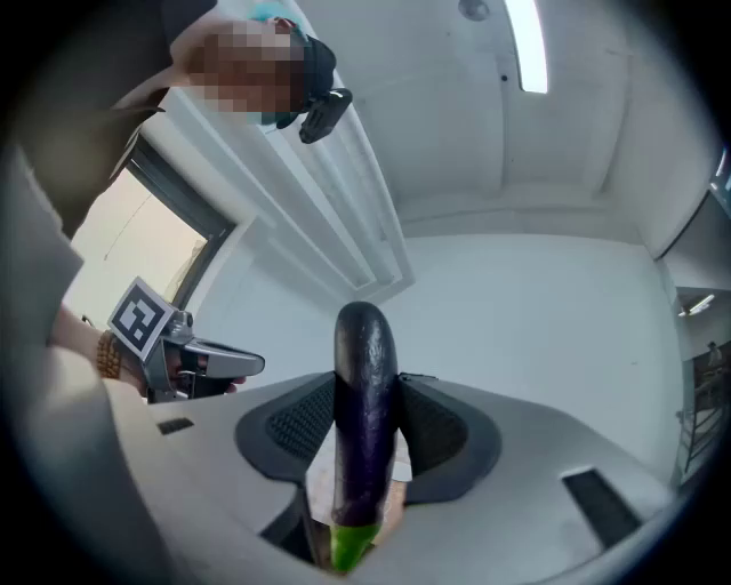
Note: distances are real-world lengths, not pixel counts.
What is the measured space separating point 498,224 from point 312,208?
1966mm

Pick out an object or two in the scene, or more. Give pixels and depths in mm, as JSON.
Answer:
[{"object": "eggplant", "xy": [363, 413], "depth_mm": 94}]

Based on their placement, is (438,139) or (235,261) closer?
(235,261)

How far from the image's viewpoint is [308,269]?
3.839 feet

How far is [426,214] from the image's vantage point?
2.175 meters

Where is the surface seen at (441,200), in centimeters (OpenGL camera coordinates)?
(113.3, 132.7, -225.9)

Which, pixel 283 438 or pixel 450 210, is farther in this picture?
pixel 450 210

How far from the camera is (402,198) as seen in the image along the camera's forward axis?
2491 mm

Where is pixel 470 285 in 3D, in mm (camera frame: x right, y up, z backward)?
(907, 46, -1352)

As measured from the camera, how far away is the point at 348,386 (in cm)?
10.0

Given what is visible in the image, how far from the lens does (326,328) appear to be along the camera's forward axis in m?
1.310

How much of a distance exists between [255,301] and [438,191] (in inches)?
102.64

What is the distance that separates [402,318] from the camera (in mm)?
1434

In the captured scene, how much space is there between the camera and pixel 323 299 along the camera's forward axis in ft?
4.256

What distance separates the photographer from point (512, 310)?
1.072 meters

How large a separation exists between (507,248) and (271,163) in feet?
6.572

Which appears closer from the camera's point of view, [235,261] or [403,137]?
[235,261]

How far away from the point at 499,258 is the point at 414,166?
161.3cm
